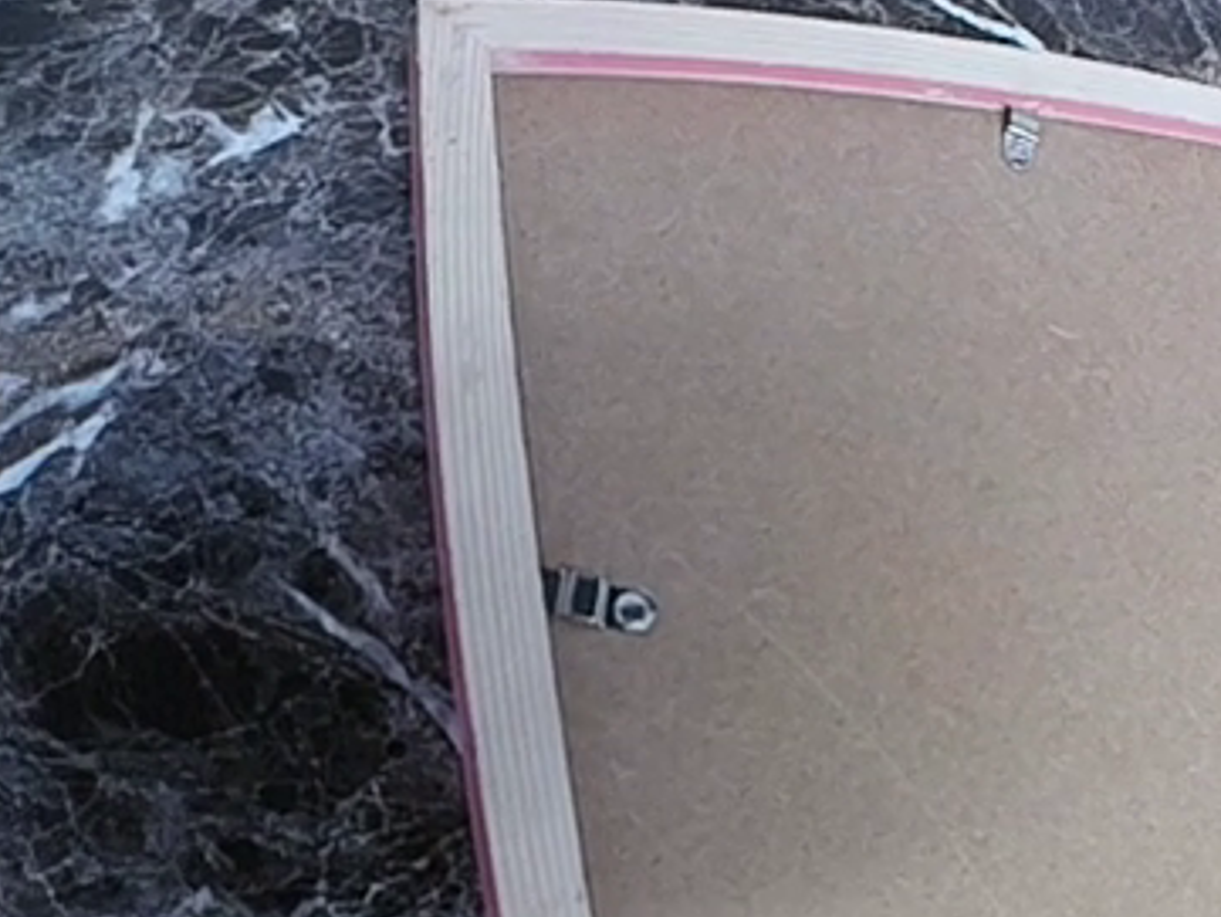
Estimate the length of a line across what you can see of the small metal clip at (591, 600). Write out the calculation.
Physical span ~ 2.0 cm
Edge pixels: (545, 589), (657, 617)
Span in pixels = sqrt((657 - 545)**2 + (617 - 589)**2) = 115 px
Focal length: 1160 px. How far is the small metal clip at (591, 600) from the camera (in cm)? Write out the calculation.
Depth = focal length * physical span / span in pixels = 1160 * 2.0 / 115 = 20.2 cm
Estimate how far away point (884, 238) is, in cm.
23.4
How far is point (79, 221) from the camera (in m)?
0.185
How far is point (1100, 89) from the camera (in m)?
0.267
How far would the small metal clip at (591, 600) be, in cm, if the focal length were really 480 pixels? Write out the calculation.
Depth = focal length * physical span / span in pixels = 480 * 2.0 / 115 = 8.3 cm
